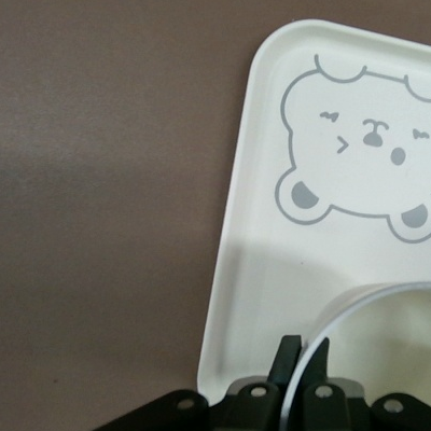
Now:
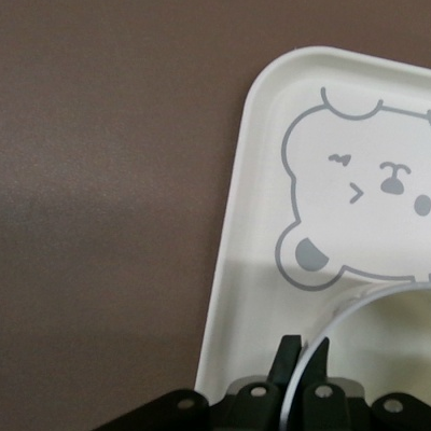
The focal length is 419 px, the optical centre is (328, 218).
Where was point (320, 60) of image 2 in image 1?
[314, 31]
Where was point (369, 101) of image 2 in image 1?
[355, 67]
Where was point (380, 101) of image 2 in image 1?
[365, 67]
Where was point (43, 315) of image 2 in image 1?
[87, 240]
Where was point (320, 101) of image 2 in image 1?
[313, 66]
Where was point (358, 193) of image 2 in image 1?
[344, 145]
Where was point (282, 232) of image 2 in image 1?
[281, 176]
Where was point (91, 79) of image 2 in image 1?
[120, 44]
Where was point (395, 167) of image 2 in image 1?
[376, 124]
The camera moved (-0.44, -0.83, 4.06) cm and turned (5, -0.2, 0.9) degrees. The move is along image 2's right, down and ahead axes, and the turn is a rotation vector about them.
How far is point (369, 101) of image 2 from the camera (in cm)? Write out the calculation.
In image 1: (355, 67)
Lens distortion: small
With the camera's turn undone = (355, 67) rotated by (-5, 0.2, -0.9) degrees = (354, 107)
Shift in x = 354 - 369 = -15 px
Pixels from centre = 354 - 328 = 26 px
Depth = (focal length × move right - pixels from centre × move ahead) / shift = (419 × (-0.44) - 26 × 4.06) / (-15) = (-184.36 - 105.56) / (-15) = -289.92 / (-15) = 19.3 cm
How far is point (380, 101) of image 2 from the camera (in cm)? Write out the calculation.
In image 1: (365, 67)
Lens distortion: small
With the camera's turn undone = (365, 67) rotated by (-5, 0.2, -0.9) degrees = (363, 107)
Shift in x = 363 - 380 = -17 px
Pixels from centre = 363 - 328 = 35 px
Depth = (focal length × move right - pixels from centre × move ahead) / shift = (419 × (-0.44) - 35 × 4.06) / (-17) = (-184.36 - 142.1) / (-17) = -326.46 / (-17) = 19.2 cm
